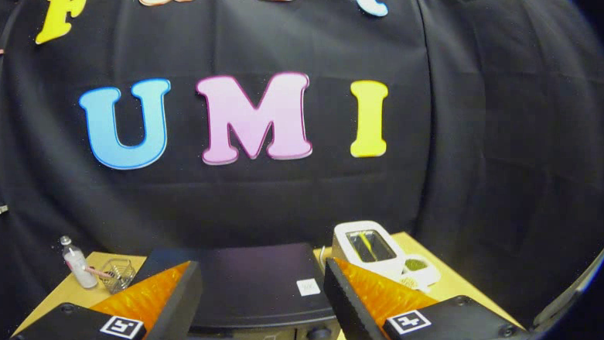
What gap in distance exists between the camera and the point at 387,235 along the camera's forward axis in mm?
526

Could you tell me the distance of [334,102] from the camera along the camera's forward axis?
885 mm

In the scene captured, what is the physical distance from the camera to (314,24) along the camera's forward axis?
0.802 m

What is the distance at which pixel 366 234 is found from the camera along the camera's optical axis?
1.844 feet

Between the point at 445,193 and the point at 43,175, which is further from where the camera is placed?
the point at 445,193

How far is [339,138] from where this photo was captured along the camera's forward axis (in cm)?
91.8

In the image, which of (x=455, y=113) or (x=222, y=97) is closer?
(x=222, y=97)

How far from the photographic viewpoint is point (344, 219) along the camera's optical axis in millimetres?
1001

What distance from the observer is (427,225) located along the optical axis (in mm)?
1088

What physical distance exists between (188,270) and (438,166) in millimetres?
1132

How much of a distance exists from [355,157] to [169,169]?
67.3cm

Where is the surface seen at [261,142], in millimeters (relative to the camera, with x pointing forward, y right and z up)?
(837, -136, 104)

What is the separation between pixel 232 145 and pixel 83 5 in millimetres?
953

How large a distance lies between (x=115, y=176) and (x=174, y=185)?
225mm

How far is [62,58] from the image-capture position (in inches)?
20.74

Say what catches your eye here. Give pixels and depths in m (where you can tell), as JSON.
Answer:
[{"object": "small white dish", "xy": [419, 269], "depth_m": 0.572}, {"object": "clear cup", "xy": [117, 273]}, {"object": "small clear bottle", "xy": [76, 262]}, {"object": "black toaster oven", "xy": [250, 303]}, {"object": "white pop-up toaster", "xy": [368, 247]}]

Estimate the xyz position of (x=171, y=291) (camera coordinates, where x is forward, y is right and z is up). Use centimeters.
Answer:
(10.0, -6.1, -7.1)

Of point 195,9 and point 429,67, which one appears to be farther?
point 429,67
